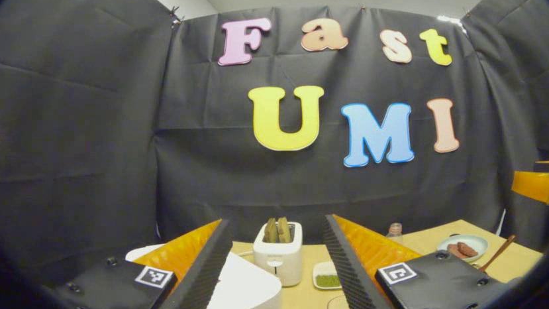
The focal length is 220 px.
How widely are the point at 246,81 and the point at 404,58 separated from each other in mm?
861

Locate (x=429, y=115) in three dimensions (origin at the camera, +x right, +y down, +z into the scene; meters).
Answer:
(0.762, -0.187, 0.821)

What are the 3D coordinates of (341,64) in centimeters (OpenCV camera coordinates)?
(33.2, -49.3, 91.5)

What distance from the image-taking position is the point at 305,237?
36.02 inches

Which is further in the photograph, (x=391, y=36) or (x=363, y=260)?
(x=391, y=36)

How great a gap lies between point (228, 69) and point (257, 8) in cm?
53.0

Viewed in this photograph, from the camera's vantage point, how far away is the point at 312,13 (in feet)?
3.126

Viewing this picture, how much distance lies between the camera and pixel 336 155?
2.972 feet

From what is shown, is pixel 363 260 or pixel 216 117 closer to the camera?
pixel 363 260

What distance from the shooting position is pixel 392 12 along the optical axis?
86.8cm

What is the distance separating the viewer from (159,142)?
1.025 meters

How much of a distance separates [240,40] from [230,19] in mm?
241

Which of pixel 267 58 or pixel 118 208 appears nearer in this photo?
pixel 118 208

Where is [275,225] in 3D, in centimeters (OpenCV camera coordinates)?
(0.4, 27.3, 67.7)

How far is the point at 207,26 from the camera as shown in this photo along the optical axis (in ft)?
3.463

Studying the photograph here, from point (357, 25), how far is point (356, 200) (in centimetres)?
104.1

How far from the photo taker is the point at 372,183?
0.870 m

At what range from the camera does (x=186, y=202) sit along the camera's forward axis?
975mm

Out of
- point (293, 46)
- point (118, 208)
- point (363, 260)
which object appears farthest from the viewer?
point (293, 46)

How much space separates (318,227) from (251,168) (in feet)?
1.416

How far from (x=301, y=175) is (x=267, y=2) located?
2.869 m

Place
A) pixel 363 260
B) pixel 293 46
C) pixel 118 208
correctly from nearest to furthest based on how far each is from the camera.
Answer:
pixel 363 260 → pixel 118 208 → pixel 293 46

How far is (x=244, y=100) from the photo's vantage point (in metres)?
0.969
